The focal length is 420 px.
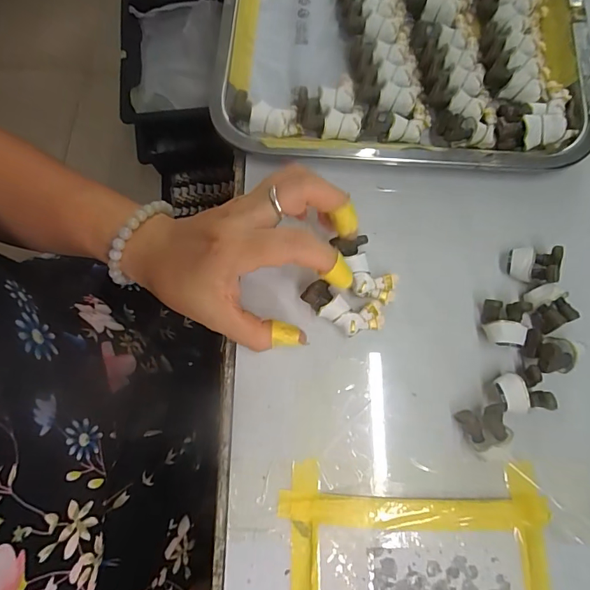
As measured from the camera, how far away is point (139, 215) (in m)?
0.257

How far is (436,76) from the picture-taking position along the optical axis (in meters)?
0.286

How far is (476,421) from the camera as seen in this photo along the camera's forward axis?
0.239 metres

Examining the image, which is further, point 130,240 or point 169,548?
point 169,548

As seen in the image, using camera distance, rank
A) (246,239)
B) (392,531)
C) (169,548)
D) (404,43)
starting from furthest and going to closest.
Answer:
(169,548) > (404,43) > (392,531) > (246,239)

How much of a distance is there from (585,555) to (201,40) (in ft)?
3.336

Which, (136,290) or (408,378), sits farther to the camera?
(136,290)

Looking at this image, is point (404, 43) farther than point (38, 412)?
Yes

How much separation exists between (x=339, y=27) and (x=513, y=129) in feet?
0.500

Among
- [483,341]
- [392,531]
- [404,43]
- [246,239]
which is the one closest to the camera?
[246,239]

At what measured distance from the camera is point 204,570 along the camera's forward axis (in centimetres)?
39.8

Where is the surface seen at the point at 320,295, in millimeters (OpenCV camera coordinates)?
(14, -1, 250)

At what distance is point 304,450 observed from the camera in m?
0.251

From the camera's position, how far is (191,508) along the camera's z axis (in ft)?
1.307

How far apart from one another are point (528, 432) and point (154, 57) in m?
1.034

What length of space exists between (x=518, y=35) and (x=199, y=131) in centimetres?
67.4

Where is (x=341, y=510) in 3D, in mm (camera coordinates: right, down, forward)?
(25, 117, 241)

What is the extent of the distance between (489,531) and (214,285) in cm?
19.8

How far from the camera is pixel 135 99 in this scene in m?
0.854

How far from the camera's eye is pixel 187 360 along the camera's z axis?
1.379 ft

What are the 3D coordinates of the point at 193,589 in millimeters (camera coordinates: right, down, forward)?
(-92, 262, 392)

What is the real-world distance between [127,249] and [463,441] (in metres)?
0.228

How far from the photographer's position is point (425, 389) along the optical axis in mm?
258
